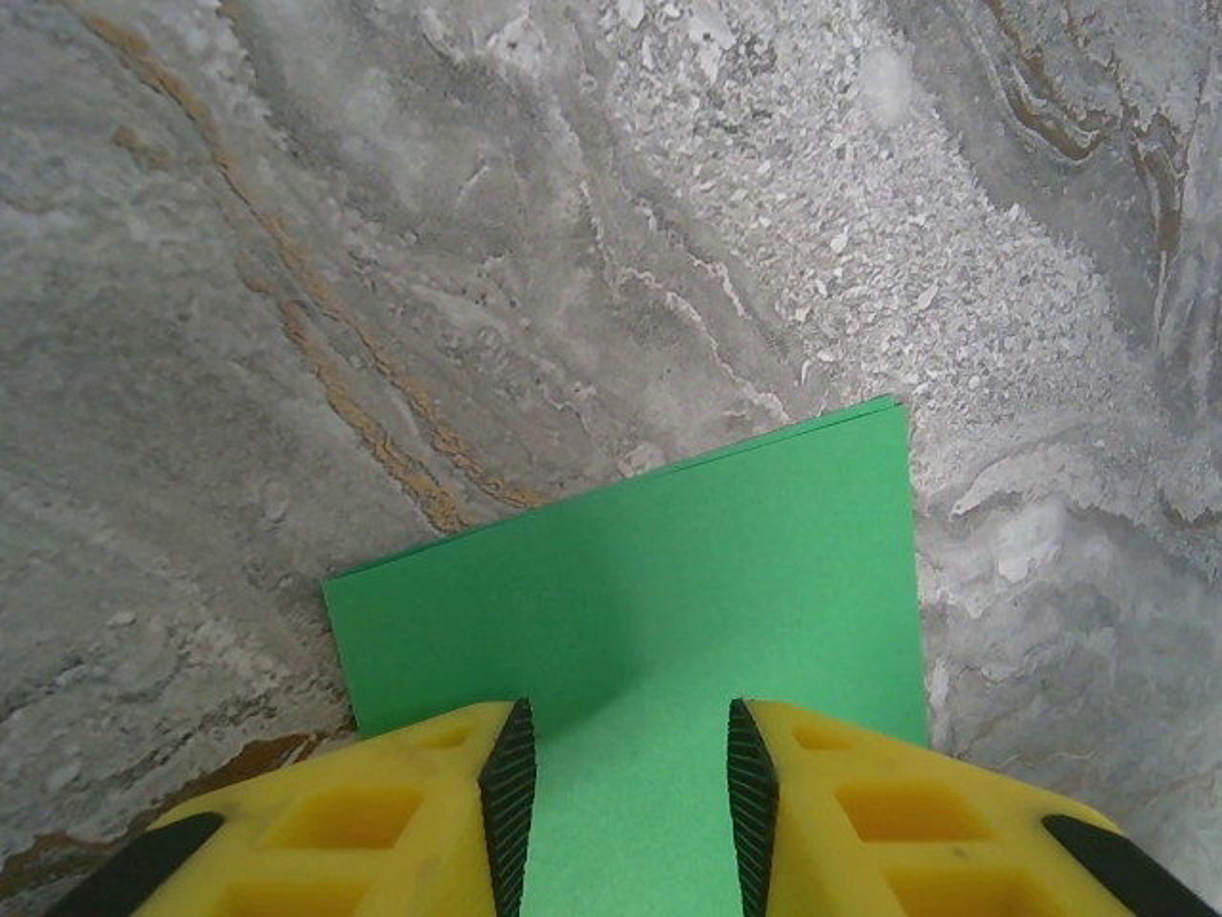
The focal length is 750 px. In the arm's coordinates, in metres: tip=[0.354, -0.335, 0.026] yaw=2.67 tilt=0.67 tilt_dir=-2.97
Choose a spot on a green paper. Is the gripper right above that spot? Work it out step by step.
Green paper: pixel (709, 572)
Going straight down, the gripper lands at: (593, 715)
Error right in the image ≈ 0.019 m
Error up in the image ≈ 0.018 m
Image right, in the arm's axes = (cos(yaw), sin(yaw)) = (cos(2.67), sin(2.67)) = (-0.891, 0.454)
Image up, in the arm's axes = (-sin(yaw), cos(yaw)) = (-0.454, -0.891)
Move = error right * image right + error up * image up = 0.019 * (-0.891, 0.454) + 0.018 * (-0.454, -0.891) = (-0.025, -0.007) m
New position = tip + move = (0.354, -0.335) + (-0.025, -0.007) = (0.329, -0.342) m
Distance to move = sqrt((-0.025)^2 + (-0.007)^2) = 0.026 m
Lined up (within 0.02 m)? 0.026 >= 0.02, so no
